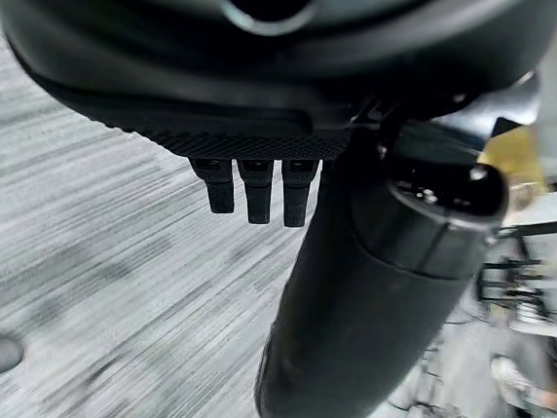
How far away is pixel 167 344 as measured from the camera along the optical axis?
1.977ft

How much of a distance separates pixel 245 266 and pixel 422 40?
2.282 feet

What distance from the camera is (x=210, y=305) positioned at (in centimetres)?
65.9

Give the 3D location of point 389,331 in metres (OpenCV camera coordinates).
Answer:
(0.026, 0.029, 0.069)

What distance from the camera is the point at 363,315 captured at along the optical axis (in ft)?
0.225

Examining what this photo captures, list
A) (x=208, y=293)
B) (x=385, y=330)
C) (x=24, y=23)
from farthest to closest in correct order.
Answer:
1. (x=208, y=293)
2. (x=385, y=330)
3. (x=24, y=23)

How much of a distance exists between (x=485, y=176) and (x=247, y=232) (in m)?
0.678

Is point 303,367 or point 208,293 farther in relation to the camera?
point 208,293

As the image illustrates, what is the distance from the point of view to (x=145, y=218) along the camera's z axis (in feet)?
1.959

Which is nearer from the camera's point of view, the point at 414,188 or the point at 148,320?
the point at 414,188

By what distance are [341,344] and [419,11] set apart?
71 mm

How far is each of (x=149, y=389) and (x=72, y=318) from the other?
200mm

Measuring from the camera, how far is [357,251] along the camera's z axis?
6.4 cm

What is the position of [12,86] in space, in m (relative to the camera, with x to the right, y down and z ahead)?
(-0.442, -0.203, 0.501)

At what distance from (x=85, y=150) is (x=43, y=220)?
0.139m

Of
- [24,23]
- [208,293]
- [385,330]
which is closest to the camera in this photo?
[24,23]

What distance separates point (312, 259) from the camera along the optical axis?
75mm

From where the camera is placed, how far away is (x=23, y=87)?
0.509 m

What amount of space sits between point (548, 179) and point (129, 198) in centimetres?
127.5

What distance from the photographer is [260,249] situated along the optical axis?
29.19 inches

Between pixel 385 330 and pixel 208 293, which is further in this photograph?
pixel 208 293

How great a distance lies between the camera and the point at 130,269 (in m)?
0.578

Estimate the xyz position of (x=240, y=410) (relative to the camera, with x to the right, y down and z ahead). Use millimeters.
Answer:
(-88, 459, 672)
